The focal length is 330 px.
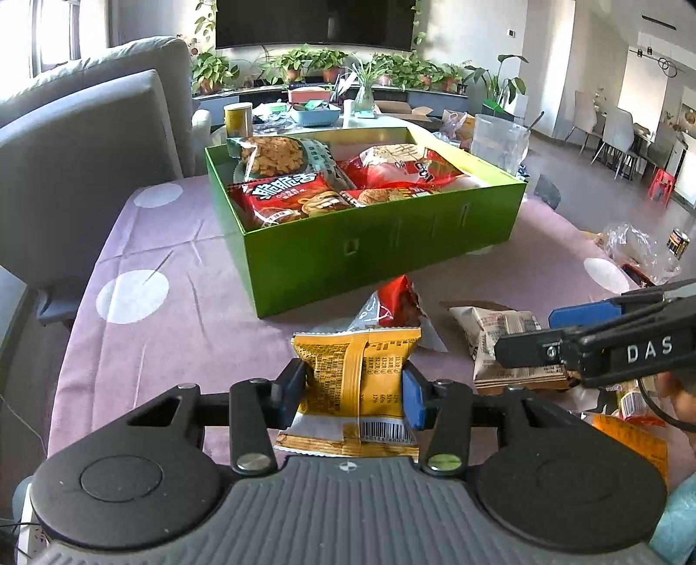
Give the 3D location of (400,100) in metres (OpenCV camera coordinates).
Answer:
(0.434, -1.583, 2.339)

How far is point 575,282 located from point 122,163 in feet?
2.199

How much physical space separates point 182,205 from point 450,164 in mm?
320

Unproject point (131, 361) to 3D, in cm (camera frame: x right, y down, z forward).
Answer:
(-15.0, 4.8, 18.7)

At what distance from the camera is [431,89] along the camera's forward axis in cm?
235.4

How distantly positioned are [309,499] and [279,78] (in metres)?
2.601

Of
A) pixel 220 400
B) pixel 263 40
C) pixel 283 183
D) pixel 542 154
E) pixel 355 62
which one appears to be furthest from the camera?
pixel 542 154

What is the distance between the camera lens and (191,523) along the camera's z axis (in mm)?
41

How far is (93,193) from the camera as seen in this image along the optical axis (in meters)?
0.443

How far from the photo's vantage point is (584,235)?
1.204 ft

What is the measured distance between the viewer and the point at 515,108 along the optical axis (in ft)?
8.085

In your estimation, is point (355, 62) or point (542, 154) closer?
point (355, 62)

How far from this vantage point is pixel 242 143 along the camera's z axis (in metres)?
0.313

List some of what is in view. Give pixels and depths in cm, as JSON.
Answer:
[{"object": "grey sofa", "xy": [87, 142], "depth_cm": 34.9}, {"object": "green box", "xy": [374, 243], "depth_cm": 23.7}, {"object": "yellow snack packet", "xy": [357, 374], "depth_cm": 13.3}, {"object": "white packet", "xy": [484, 334], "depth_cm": 18.5}]

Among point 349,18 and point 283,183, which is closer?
point 283,183

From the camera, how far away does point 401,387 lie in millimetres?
130

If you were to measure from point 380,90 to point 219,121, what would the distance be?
127.1cm

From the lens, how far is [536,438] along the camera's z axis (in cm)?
6.2
